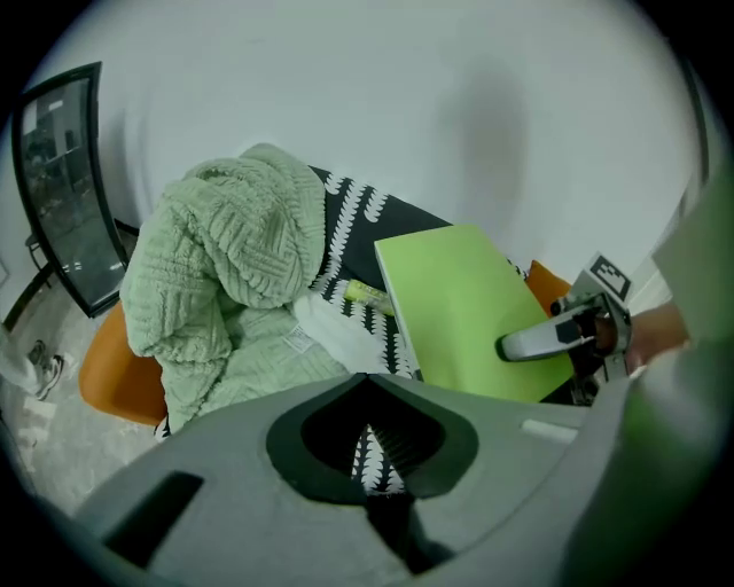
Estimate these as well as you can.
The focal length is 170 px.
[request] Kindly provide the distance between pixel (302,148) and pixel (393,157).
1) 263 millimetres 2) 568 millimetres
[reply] 1) 263 millimetres
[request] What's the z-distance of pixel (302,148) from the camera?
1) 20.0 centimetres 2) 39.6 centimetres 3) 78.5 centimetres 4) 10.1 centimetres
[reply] 2) 39.6 centimetres
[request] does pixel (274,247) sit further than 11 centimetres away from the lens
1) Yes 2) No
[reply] 1) Yes
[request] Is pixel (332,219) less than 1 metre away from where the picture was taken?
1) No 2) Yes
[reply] 2) Yes
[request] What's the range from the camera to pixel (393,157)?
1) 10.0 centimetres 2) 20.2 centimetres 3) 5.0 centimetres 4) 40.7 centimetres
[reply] 4) 40.7 centimetres
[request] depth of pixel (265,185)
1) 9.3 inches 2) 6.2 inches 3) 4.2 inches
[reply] 1) 9.3 inches
